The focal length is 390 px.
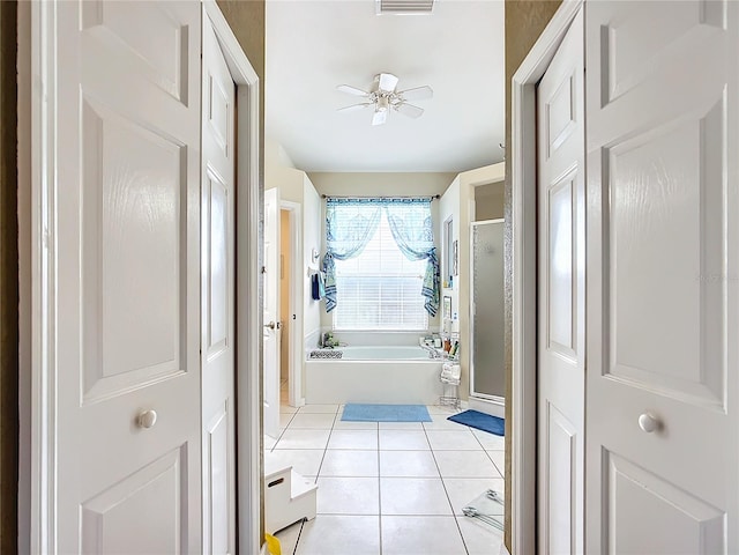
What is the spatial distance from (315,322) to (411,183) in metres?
2.28

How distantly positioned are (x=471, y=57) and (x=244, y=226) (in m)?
2.10

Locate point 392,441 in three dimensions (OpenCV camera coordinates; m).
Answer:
(0.18, 1.28, 3.06)

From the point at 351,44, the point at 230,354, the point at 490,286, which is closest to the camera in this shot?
the point at 230,354

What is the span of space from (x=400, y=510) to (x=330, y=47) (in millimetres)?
2808

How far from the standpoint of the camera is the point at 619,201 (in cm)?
92

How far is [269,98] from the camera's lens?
10.5 feet

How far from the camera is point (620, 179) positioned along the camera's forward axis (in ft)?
3.00

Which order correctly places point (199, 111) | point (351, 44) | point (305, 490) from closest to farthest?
point (199, 111) < point (305, 490) < point (351, 44)

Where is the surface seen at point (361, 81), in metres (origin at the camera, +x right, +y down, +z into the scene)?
(-0.06, -1.50, 2.98)

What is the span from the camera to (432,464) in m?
2.67

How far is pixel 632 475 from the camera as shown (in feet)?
2.90

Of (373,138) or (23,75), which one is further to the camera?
(373,138)

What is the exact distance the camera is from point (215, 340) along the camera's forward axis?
4.13ft

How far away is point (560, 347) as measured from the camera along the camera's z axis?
1259 mm

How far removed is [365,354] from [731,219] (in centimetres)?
448

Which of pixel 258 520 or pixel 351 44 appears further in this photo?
pixel 351 44

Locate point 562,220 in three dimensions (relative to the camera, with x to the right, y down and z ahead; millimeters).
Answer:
(608, -180, 1224)

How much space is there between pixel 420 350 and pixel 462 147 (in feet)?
8.32

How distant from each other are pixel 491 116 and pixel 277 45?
79.1 inches

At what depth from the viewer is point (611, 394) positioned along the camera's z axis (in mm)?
938

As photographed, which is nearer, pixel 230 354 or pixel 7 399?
pixel 7 399

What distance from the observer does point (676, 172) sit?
2.49 ft
